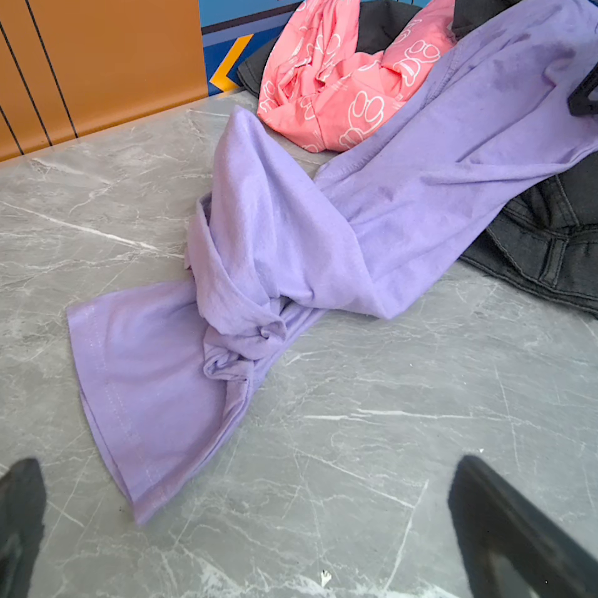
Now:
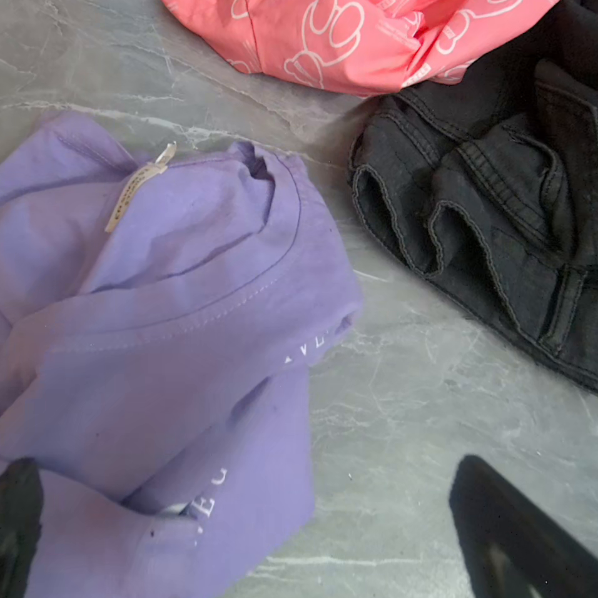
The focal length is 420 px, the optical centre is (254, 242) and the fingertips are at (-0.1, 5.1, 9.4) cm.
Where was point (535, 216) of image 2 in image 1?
[519, 206]
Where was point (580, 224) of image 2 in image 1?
[548, 201]
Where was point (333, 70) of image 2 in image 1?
[369, 135]
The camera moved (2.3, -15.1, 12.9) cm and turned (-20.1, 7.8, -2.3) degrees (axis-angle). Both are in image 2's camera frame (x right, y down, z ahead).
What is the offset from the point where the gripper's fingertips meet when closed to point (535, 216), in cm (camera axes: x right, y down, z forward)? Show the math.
In image 1: (519, 206)
Lens distortion: small
With the camera's turn undone = (519, 206) rotated by (20.1, -7.8, 2.3) degrees = (468, 65)
Shift in y = 65 - 216 = -151 px
Pixels from centre = 65 - 242 = -177 px
Depth = (focal length * move down - pixels from centre * move ahead) / shift = (420 * (-15.1) - (-177) * 12.9) / (-151) = (-6342 - (-2283.3)) / (-151) = -4058.7 / (-151) = 26.9 cm
Right of the camera = (x - centre x) * depth / focal length = (535 - 254) * 26.9 / 420 = 18.0 cm
Down from the camera = (y - centre y) * depth / focal length = (216 - 242) * 26.9 / 420 = -1.7 cm
Offset = (right, down, depth) - fingertips = (18.0, -1.7, 26.9) - (-0.1, 5.1, 9.4) = (18.1, -6.8, 17.5) cm
Would closing now pinch that exact spot? no
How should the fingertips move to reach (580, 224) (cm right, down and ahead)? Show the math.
In image 1: (548, 201)
Lens distortion: small
With the camera's turn undone = (548, 201) rotated by (20.1, -7.8, 2.3) degrees = (496, 62)
Shift in y = 62 - 224 = -162 px
Pixels from centre = 62 - 242 = -180 px
Depth = (focal length * move down - pixels from centre * move ahead) / shift = (420 * (-15.1) - (-180) * 12.9) / (-162) = (-6342 - (-2322)) / (-162) = -4020 / (-162) = 24.8 cm
Right of the camera = (x - centre x) * depth / focal length = (580 - 254) * 24.8 / 420 = 19.2 cm
Down from the camera = (y - centre y) * depth / focal length = (224 - 242) * 24.8 / 420 = -1.1 cm
Offset = (right, down, depth) - fingertips = (19.2, -1.1, 24.8) - (-0.1, 5.1, 9.4) = (19.3, -6.2, 15.4) cm
Would closing now pinch that exact spot? no
